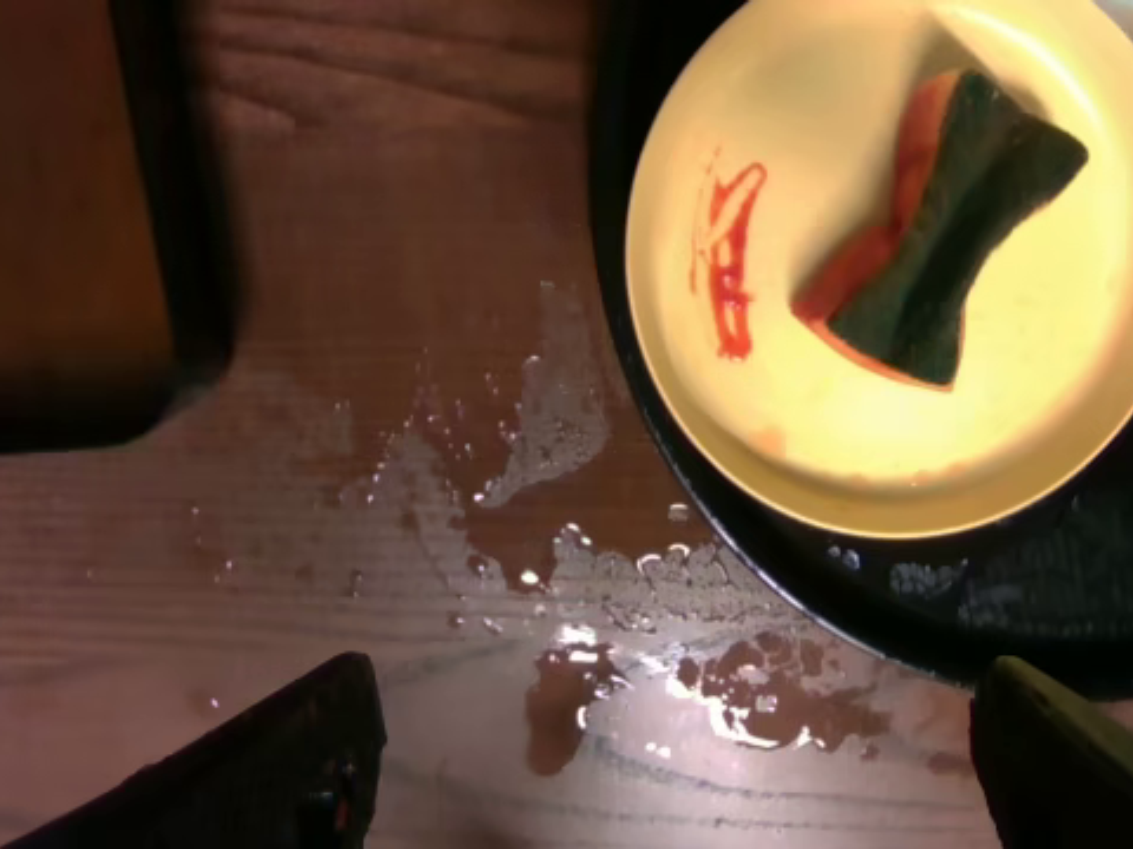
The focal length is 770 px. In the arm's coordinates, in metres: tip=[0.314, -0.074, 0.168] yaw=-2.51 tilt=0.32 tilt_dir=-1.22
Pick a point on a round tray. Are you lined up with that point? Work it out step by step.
Round tray: pixel (1094, 588)
Going straight down, the gripper lands at: (630, 445)
Error right in the image ~ 0.177 m
Error up in the image ~ -0.055 m
Image right, in the arm's axes = (cos(yaw), sin(yaw)) = (cos(-2.51), sin(-2.51)) = (-0.807, -0.590)
Image up, in the arm's axes = (-sin(yaw), cos(yaw)) = (0.590, -0.807)
Move = error right * image right + error up * image up = 0.177 * (-0.807, -0.590) + (-0.055) * (0.590, -0.807) = (-0.175, -0.060) m
Target = tip + move = (0.314, -0.074) + (-0.175, -0.060) = (0.139, -0.134) m
Distance to move = sqrt((-0.175)**2 + (-0.060)**2) = 0.185 m
Lined up (within 0.02 m)? 0.185 >= 0.02, so no
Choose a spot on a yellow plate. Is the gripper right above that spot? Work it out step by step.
Yellow plate: pixel (886, 458)
Going straight down, the gripper lands at: (630, 445)
Error right in the image ~ 0.090 m
Error up in the image ~ -0.004 m
Image right, in the arm's axes = (cos(yaw), sin(yaw)) = (cos(-2.51), sin(-2.51)) = (-0.807, -0.590)
Image up, in the arm's axes = (-sin(yaw), cos(yaw)) = (0.590, -0.807)
Move = error right * image right + error up * image up = 0.090 * (-0.807, -0.590) + (-0.004) * (0.590, -0.807) = (-0.075, -0.050) m
Target = tip + move = (0.314, -0.074) + (-0.075, -0.050) = (0.239, -0.124) m
Distance to move = sqrt((-0.075)**2 + (-0.050)**2) = 0.090 m
Lined up (within 0.02 m)? 0.090 >= 0.02, so no
